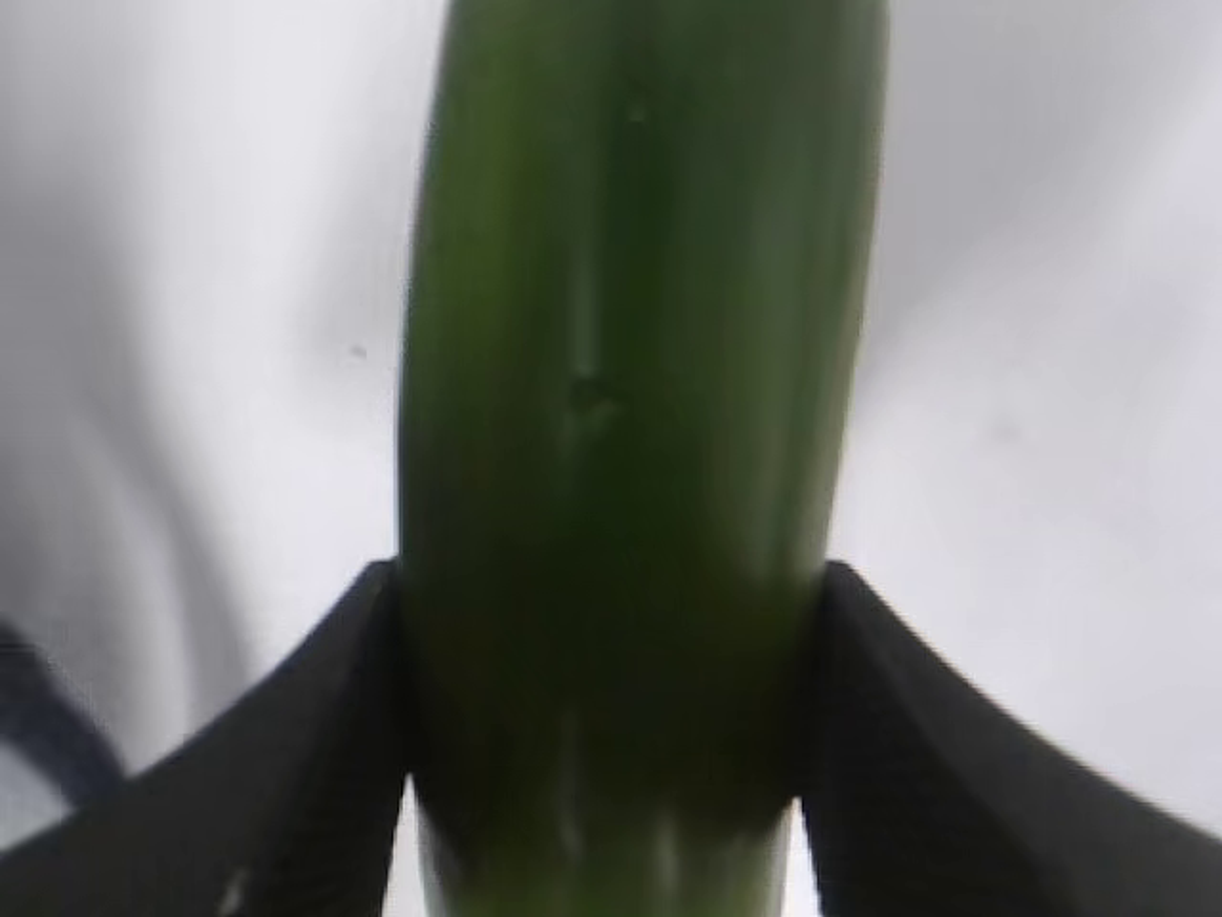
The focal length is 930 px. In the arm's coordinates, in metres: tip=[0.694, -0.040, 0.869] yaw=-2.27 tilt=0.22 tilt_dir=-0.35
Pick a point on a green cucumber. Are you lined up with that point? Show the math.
Green cucumber: pixel (631, 383)
Spot straight below the gripper: (606, 620)
Offset right in the picture ≈ 0.003 m
Offset up in the picture ≈ 0.037 m
Picture right, in the arm's axes = (cos(yaw), sin(yaw)) = (cos(-2.27), sin(-2.27)) = (-0.644, -0.765)
Picture up, in the arm's axes = (-sin(yaw), cos(yaw)) = (0.765, -0.644)
Move = offset right · picture right + offset up · picture up = 0.003 · (-0.644, -0.765) + 0.037 · (0.765, -0.644) = (0.026, -0.026) m
Target = tip + move = (0.694, -0.040) + (0.026, -0.026) = (0.720, -0.066) m
Distance to move = √(0.026² + (-0.026)²) = 0.037 m
Lined up (within 0.02 m)? 0.037 ≥ 0.02, so no
